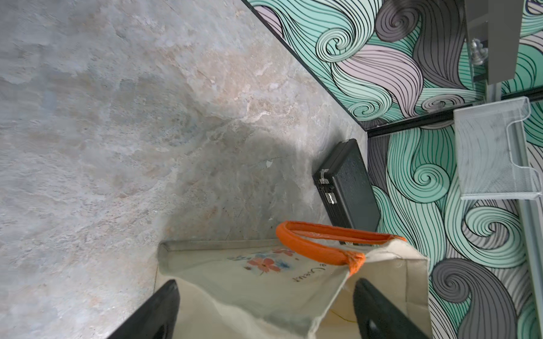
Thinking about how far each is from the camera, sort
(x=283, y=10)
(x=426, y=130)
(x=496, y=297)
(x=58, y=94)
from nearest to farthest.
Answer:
(x=58, y=94)
(x=283, y=10)
(x=496, y=297)
(x=426, y=130)

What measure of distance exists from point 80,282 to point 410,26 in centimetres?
77.3

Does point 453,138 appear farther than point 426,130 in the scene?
No

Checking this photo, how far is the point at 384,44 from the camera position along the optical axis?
22.05 inches

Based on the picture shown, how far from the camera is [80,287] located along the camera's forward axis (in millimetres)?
224

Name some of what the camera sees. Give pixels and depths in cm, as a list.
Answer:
- flat black ribbed box [348,185]: 58.3 cm

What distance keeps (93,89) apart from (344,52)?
59.9 cm

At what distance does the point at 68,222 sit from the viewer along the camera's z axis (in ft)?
0.731

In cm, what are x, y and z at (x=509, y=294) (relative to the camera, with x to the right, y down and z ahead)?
(66.4, 32.7, 58.3)

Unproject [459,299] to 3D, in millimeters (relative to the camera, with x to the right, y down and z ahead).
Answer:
(580, 375, 641)

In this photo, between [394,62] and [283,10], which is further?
[394,62]

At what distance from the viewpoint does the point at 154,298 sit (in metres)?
0.079

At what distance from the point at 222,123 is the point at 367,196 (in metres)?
0.520

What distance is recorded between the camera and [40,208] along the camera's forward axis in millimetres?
209

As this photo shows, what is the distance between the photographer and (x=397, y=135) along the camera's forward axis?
87.0 cm

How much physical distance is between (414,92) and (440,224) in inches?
17.13

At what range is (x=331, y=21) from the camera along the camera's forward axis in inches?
20.32

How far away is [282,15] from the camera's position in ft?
1.675
